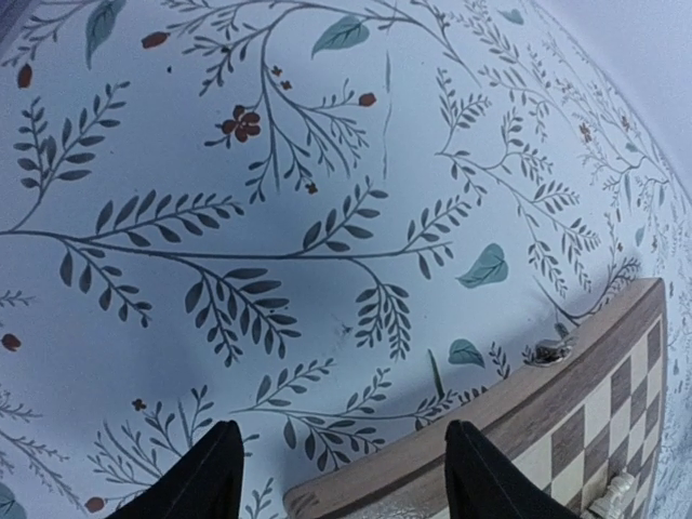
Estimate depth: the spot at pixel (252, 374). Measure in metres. The spot at pixel (252, 374) sits about 0.114 metres away.
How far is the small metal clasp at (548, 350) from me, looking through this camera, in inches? The depth is 6.5 inches.
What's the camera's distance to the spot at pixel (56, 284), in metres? Around 0.090 metres.
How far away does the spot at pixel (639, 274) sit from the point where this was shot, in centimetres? 22.9 centimetres.
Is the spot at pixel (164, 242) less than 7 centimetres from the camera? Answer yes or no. no
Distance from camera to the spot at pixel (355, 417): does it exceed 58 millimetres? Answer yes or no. yes
